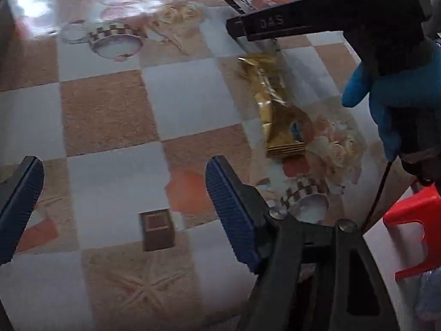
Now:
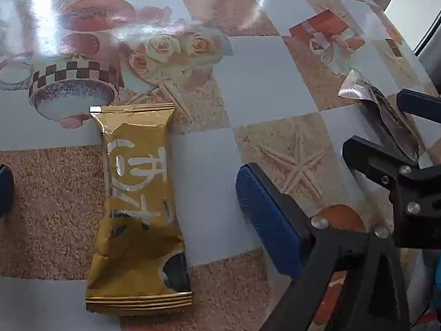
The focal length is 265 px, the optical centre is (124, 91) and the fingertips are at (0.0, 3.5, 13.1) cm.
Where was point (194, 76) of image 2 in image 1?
[189, 30]
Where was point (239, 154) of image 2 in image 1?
[220, 72]
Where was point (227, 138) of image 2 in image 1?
[212, 64]
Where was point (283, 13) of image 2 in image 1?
out of view
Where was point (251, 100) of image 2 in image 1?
[225, 43]
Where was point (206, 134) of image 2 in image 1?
[199, 62]
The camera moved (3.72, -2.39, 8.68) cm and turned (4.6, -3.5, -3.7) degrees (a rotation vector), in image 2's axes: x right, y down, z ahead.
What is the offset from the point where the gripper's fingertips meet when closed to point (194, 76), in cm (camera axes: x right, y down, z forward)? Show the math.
Match in image 1: (189, 30)
Lens distortion: too large to triangulate
Depth ≈ 14.3 cm
Right of the camera = (x - centre x) * depth / focal length = (194 - 124) * 14.3 / 265 = 3.8 cm
Down from the camera = (y - centre y) * depth / focal length = (76 - 91) * 14.3 / 265 = -0.8 cm
From the fingertips = (right, down, depth) - fingertips = (3.8, -0.8, 14.3) - (0.0, 3.5, 13.1) = (3.8, -4.3, 1.2) cm
Would closing now pinch that exact spot? no
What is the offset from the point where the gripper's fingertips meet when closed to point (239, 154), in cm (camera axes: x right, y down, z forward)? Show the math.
Match in image 1: (220, 72)
Lens distortion: too large to triangulate
Depth ≈ 11.6 cm
Right of the camera ≈ 5.5 cm
Down from the camera ≈ 3.0 cm
From the fingertips = (right, down, depth) - fingertips = (5.5, 3.0, 11.6) - (0.0, 3.5, 13.1) = (5.5, -0.5, -1.5) cm
Would closing now pinch that exact spot? no
